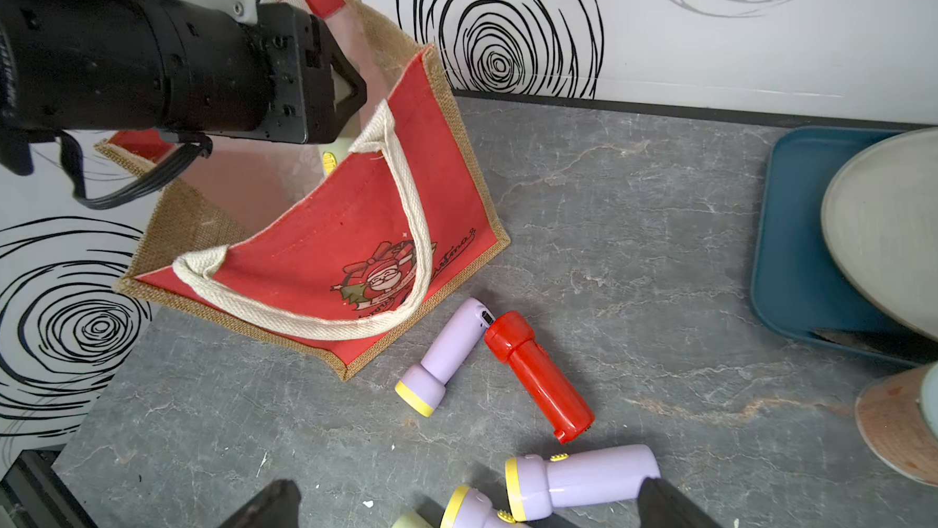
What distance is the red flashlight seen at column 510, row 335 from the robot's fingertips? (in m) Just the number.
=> 0.246
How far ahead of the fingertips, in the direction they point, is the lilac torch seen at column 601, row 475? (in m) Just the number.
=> 0.131
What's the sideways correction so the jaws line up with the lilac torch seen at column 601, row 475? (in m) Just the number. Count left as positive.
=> -0.104
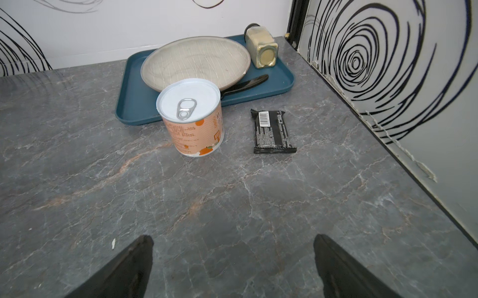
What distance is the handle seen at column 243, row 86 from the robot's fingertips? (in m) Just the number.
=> 0.254
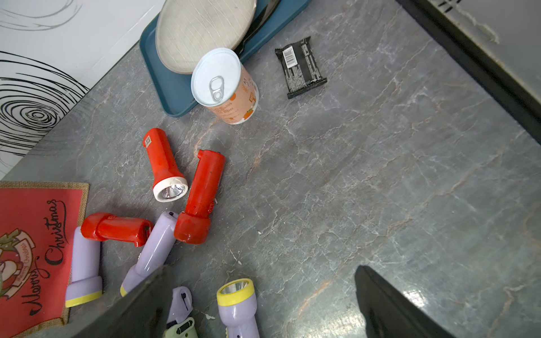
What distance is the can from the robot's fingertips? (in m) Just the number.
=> 0.211
